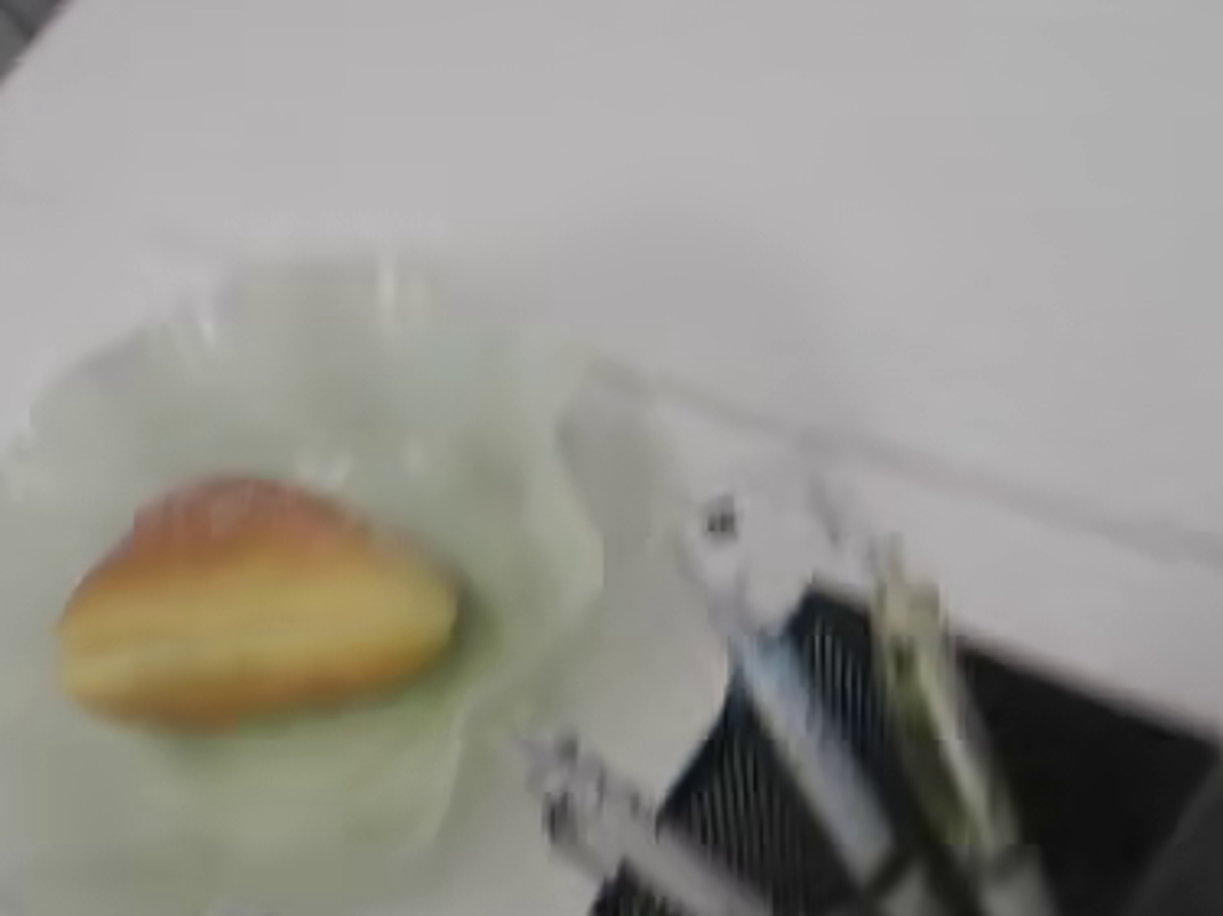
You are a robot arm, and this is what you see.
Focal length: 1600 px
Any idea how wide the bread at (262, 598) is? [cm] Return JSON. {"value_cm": 6.2}
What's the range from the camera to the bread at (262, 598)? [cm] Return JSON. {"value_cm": 39.6}
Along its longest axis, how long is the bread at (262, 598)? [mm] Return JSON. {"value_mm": 100}
